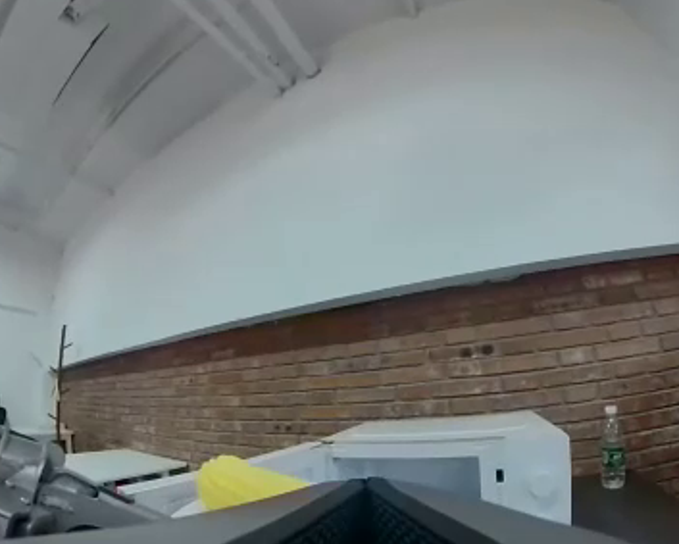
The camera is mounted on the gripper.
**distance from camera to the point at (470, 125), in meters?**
About 0.996 meters

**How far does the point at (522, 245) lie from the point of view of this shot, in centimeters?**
About 77.3 centimeters

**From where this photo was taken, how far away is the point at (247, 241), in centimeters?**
About 132.0 centimeters

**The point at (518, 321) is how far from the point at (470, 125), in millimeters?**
About 729 millimeters

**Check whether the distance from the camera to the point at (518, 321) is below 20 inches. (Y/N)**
N

